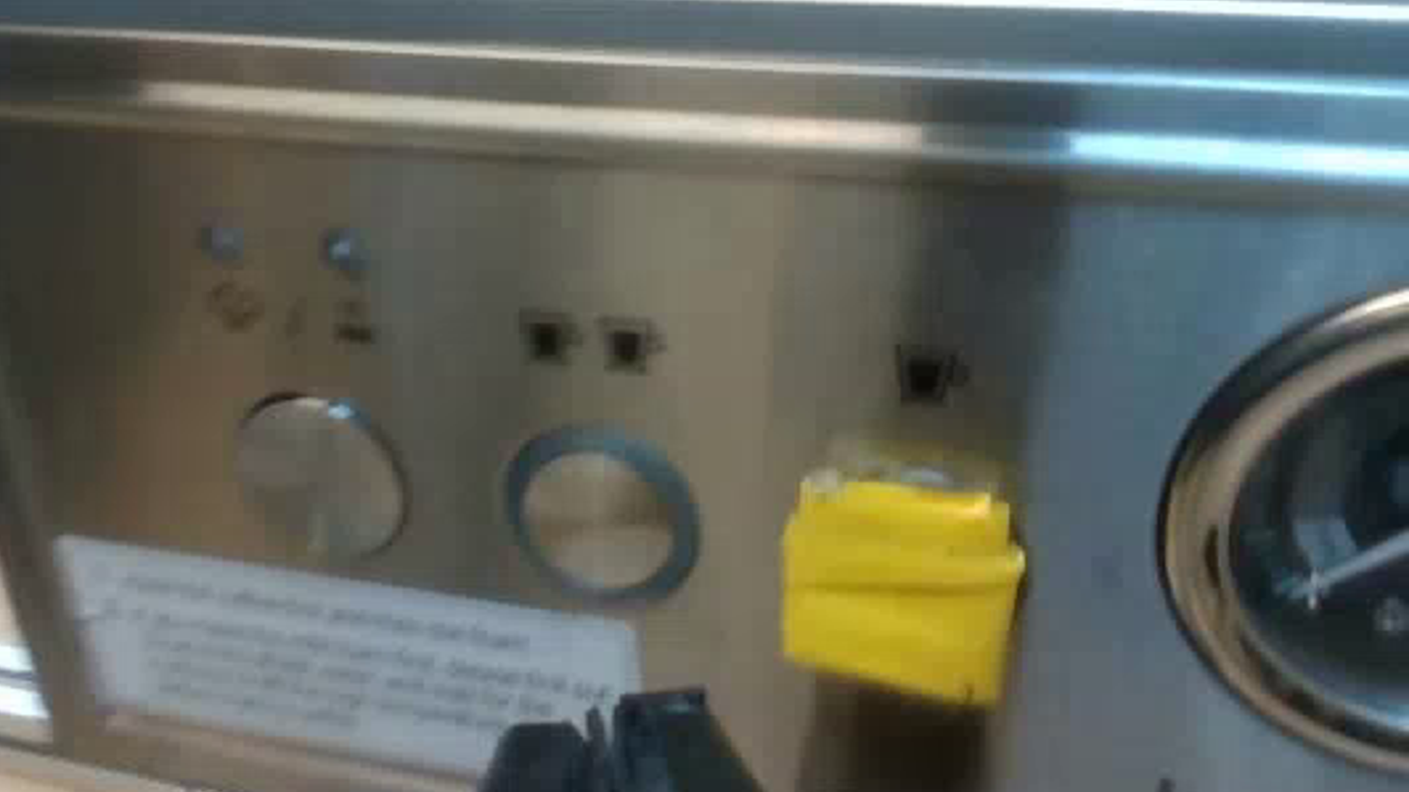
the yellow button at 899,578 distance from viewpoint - 15 centimetres
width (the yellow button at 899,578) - 2 centimetres
